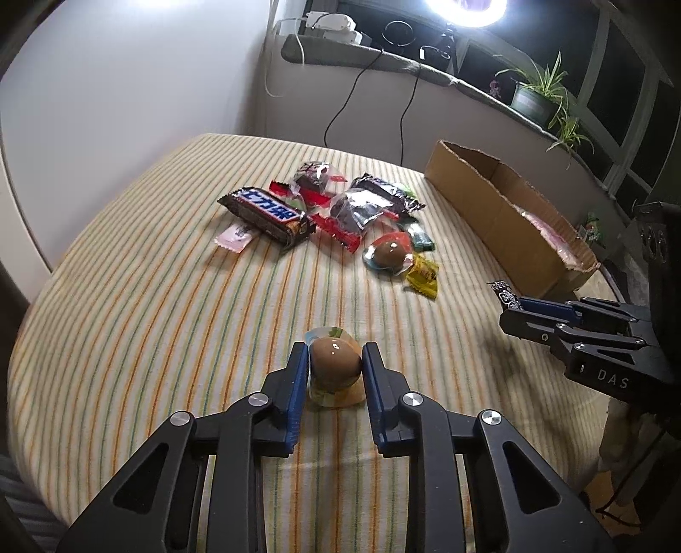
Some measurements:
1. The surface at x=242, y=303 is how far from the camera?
149 millimeters, roughly.
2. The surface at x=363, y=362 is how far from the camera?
109 millimeters, roughly.
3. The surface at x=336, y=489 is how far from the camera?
93 millimeters, roughly.
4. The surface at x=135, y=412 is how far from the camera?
90 millimeters, roughly.
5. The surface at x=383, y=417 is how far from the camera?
74 millimeters, roughly.
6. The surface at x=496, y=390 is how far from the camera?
143 millimeters, roughly.
